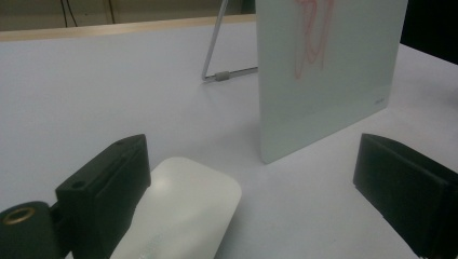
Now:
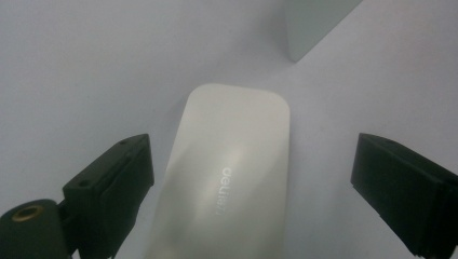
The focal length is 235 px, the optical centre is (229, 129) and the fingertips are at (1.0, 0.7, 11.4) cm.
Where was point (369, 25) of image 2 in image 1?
[337, 152]
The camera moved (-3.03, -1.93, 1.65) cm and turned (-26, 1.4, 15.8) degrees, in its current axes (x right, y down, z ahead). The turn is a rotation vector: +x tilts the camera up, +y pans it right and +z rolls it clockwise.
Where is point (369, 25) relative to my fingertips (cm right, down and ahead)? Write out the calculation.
In image 1: (337, 152)
Lens distortion: small
Without the rotation = (337, 152) rotated by (26, -1.4, -15.8) degrees = (326, 10)
Parallax in x = 326 - 369 = -43 px
Pixels from centre = 326 - 229 = 97 px
Depth = (focal length × move right - pixels from centre × move ahead) / parallax = (235 × (-3.03) - 97 × 1.65) / (-43) = (-712.05 - 160.05) / (-43) = -872.1 / (-43) = 20.3 cm
Right of the camera ≈ 12.3 cm
Down from the camera ≈ -9.1 cm
From the fingertips = (right, down, depth) - fingertips = (12.3, -9.1, 20.3) - (1.0, 0.7, 11.4) = (11.3, -9.8, 8.9) cm
Between the fingers? no
